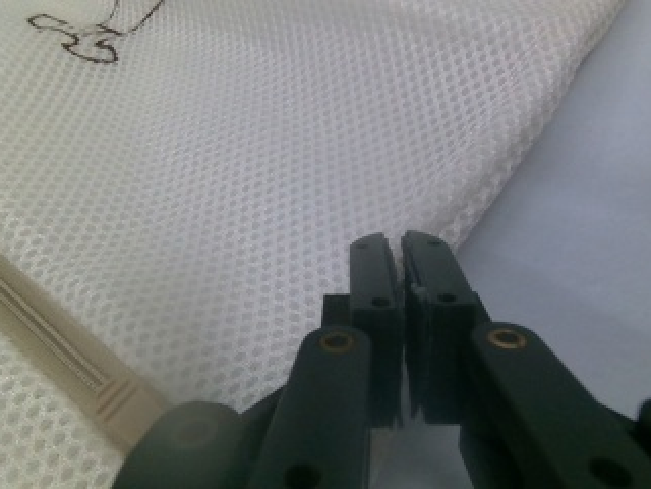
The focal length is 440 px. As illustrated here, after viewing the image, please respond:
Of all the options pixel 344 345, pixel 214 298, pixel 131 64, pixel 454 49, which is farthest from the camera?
pixel 131 64

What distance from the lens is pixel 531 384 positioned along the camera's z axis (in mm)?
58

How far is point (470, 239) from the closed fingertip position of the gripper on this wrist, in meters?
0.026

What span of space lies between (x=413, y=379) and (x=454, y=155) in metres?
0.073

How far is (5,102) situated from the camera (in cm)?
18.4

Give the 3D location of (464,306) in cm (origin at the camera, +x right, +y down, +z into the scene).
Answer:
(2.4, 1.1, 7.4)

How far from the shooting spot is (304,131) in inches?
6.18

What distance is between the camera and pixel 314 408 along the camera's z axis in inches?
2.22

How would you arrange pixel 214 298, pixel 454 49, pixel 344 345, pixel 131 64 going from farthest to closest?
1. pixel 131 64
2. pixel 454 49
3. pixel 214 298
4. pixel 344 345

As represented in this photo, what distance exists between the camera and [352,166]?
0.139 meters

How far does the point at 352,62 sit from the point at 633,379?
0.136 meters

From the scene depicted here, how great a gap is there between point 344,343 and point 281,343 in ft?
0.101

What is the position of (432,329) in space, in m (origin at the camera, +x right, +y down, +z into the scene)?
(0.018, 0.014, 0.074)

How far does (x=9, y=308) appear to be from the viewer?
117mm

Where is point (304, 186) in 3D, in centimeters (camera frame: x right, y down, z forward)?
(-0.6, -1.8, 13.8)

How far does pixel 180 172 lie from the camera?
159 millimetres

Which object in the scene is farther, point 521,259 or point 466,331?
point 521,259

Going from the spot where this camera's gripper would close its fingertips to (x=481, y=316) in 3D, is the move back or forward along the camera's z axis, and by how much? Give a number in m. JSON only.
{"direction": "back", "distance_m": 0.035}

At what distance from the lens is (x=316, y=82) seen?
168 mm

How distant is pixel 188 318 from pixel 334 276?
0.037 meters

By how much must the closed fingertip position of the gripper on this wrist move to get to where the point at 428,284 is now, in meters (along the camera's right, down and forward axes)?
(0.002, 0.001, -0.031)

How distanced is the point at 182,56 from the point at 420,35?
0.346ft

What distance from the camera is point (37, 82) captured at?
0.633ft

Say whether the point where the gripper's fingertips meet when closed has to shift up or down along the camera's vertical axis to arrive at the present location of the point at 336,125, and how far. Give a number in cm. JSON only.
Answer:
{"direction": "up", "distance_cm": 4.8}

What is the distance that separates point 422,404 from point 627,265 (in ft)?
0.269

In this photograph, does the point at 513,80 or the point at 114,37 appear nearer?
the point at 513,80

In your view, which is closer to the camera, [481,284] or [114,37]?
[481,284]
